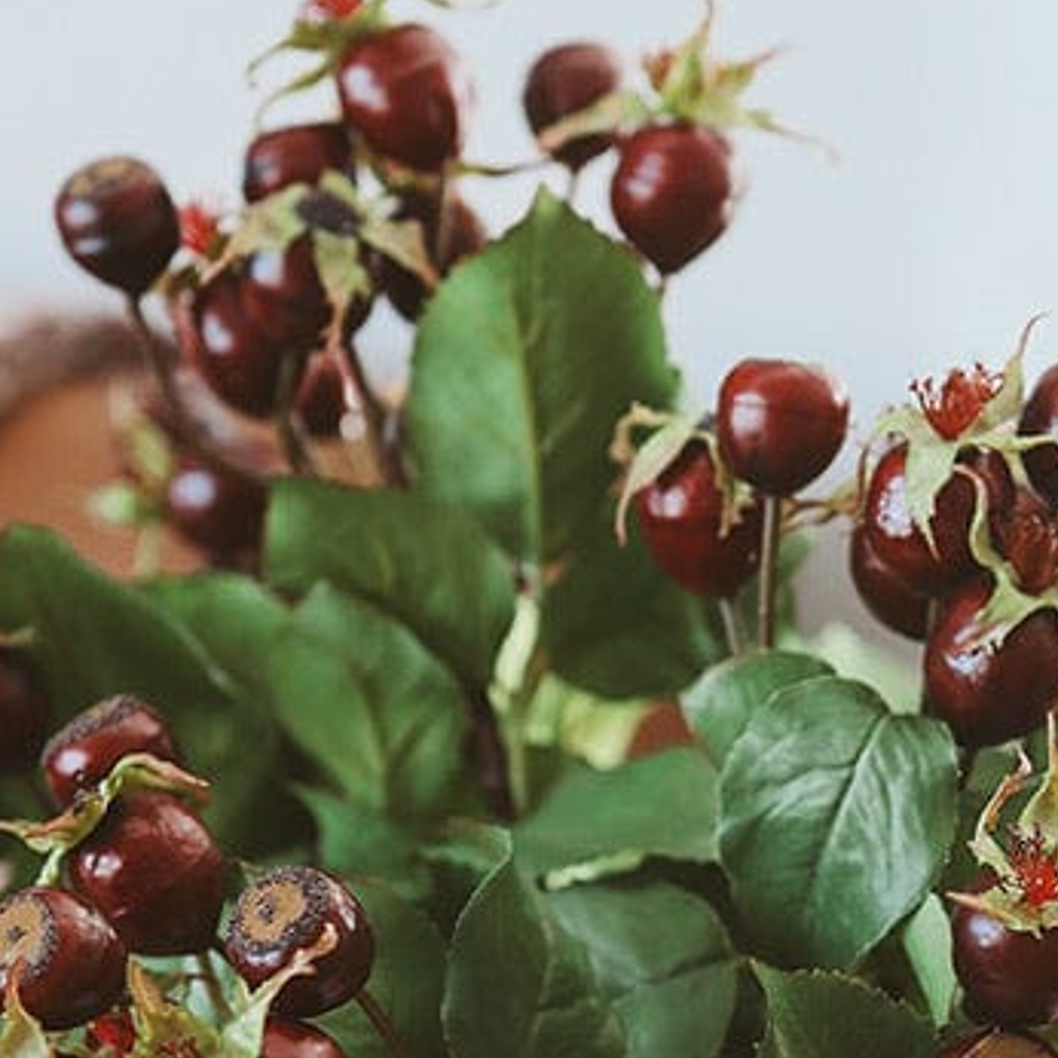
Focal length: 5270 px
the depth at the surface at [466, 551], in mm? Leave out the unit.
987
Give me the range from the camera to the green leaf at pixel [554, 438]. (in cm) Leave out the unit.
98.0
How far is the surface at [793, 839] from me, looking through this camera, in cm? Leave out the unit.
89.4
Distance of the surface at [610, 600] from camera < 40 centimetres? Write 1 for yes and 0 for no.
0
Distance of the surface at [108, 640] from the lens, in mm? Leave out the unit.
988
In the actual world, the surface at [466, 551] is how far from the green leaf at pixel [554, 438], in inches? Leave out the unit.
1.1
